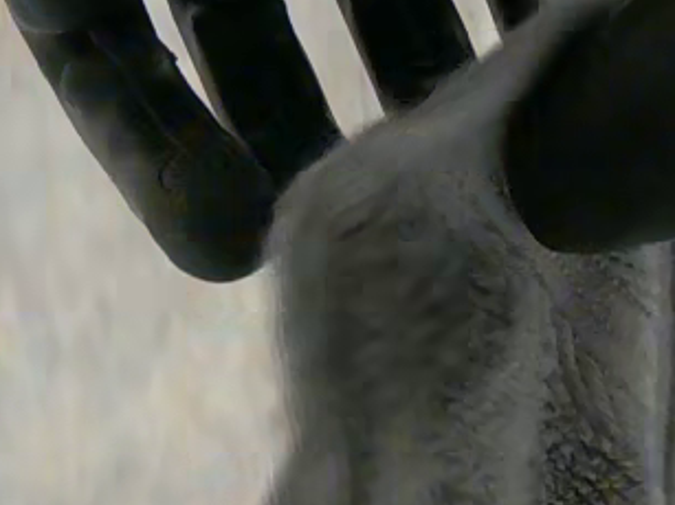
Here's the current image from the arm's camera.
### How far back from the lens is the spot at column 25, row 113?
62.4 cm.

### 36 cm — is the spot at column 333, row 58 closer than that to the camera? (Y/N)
N.

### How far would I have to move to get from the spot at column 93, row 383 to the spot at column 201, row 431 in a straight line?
8.2 cm.

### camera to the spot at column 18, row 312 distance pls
62.9 cm.

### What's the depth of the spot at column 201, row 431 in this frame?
65.0 cm.

